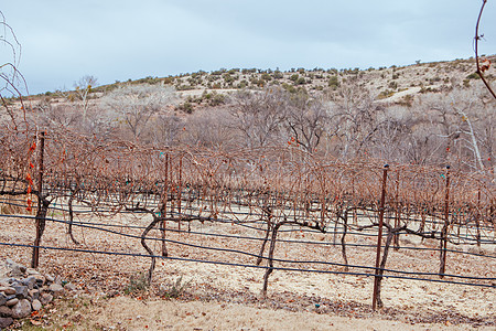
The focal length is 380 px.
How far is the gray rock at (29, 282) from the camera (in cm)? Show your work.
Endpoints: (21, 282), (36, 282)
Real size ≈ 16.5 cm
Apparent size = 36 − 21 = 15 px
Depth = focal length × real size ÷ apparent size = 380 × 16.5 ÷ 15 = 418.0 cm
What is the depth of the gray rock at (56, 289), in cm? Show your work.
Endpoints: (48, 289), (64, 289)
Real size ≈ 17.4 cm
Apparent size = 64 − 48 = 16 px
Depth = focal length × real size ÷ apparent size = 380 × 17.4 ÷ 16 = 413.2 cm
